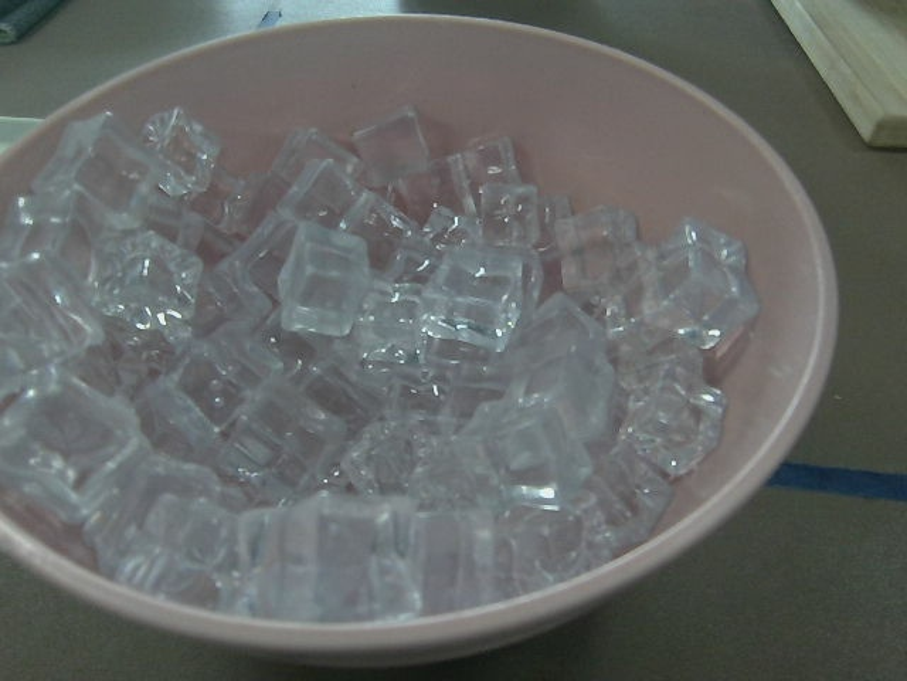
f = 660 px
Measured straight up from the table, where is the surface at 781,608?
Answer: 0.0 cm.
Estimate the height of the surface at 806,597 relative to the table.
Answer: 0.0 cm.
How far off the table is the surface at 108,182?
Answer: 8.6 cm.
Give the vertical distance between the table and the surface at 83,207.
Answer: 8.7 cm.
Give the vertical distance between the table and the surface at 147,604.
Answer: 9.6 cm.
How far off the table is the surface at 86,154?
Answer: 9.3 cm.
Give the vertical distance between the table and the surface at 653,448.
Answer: 5.5 cm.
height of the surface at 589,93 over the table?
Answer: 8.4 cm.
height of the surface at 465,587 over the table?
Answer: 7.5 cm.
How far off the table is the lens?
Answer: 19.1 cm.
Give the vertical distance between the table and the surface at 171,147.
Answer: 8.2 cm.
